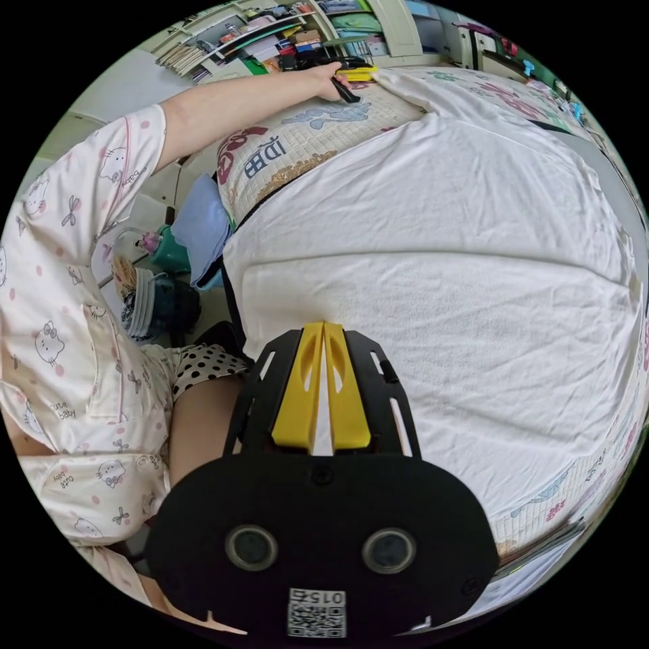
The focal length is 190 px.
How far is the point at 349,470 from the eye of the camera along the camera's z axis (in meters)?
0.05

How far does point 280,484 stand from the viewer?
43 mm

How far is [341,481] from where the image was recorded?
44 mm

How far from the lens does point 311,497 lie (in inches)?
1.60

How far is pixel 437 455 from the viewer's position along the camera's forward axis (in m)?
0.11

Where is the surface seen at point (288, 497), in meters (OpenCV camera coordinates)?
(-0.010, 0.046, 0.041)

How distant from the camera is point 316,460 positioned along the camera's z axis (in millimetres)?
50

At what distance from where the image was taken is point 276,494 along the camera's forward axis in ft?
0.13

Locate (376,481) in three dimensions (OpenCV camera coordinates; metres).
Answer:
(0.015, 0.043, 0.044)

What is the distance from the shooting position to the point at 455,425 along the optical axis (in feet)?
0.36

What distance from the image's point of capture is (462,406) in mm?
112
